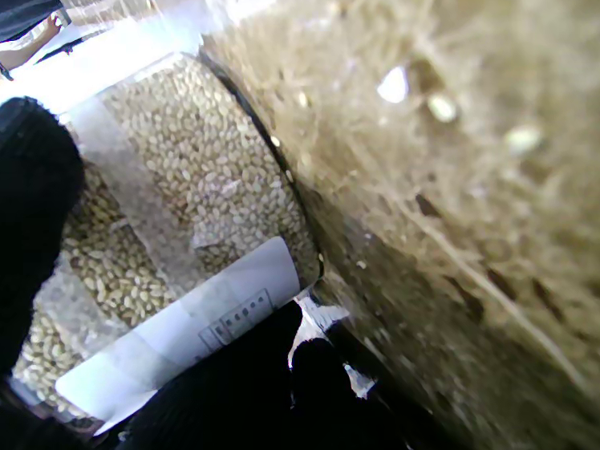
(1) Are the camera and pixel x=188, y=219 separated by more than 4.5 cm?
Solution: yes
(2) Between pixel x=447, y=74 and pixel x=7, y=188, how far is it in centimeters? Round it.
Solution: around 7 cm
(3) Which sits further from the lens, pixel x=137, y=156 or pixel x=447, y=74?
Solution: pixel x=137, y=156
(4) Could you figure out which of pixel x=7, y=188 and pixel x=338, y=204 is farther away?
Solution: pixel x=338, y=204
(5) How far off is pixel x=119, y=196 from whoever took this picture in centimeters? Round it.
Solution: around 9 cm
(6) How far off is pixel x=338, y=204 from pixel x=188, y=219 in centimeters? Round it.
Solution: around 3 cm
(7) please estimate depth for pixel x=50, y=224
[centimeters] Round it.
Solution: around 7 cm
